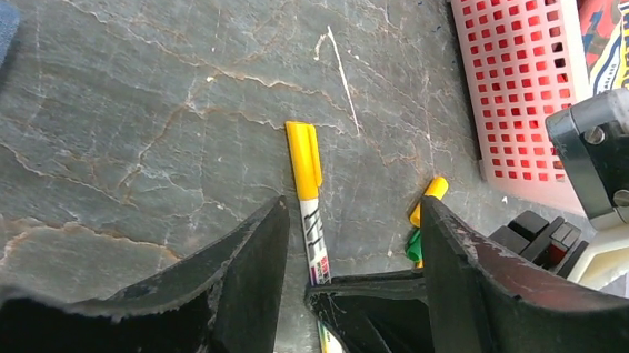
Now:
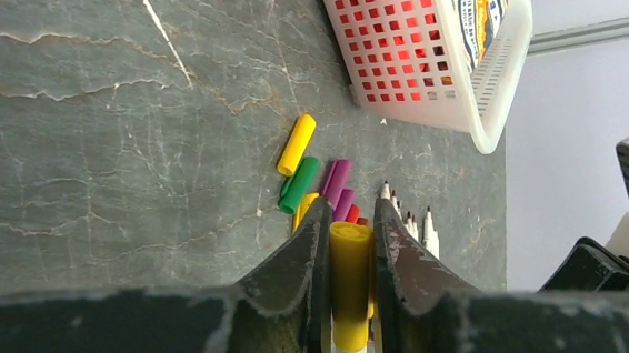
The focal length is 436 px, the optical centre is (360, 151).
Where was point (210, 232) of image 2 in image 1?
[351, 258]
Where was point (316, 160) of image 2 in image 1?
hidden
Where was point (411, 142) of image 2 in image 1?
hidden
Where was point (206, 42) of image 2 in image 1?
[374, 104]
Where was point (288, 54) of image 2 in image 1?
[432, 124]
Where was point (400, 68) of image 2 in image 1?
[531, 149]
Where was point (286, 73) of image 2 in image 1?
[428, 140]
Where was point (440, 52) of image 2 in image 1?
hidden
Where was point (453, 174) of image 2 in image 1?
hidden
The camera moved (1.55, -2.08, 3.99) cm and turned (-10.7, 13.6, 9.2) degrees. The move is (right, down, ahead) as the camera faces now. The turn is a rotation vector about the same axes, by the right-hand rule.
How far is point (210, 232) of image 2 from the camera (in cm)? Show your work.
In image 1: (351, 258)
Lens distortion: small
Corrected for the turn = (351, 258) rotated by (10.7, -13.6, -9.2) degrees = (258, 185)
Disparity in x = 258 - 210 = 48 px
Pixels from centre = 258 - 360 = -102 px
Depth = (focal length * move right - pixels from centre * move ahead) / disparity = (436 * 1.55 - (-102) * 3.99) / 48 = (675.8 - (-406.98)) / 48 = 1082.78 / 48 = 22.6 cm
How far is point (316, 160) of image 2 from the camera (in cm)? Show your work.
In image 1: hidden, so can't triangulate
Depth: about 28.3 cm
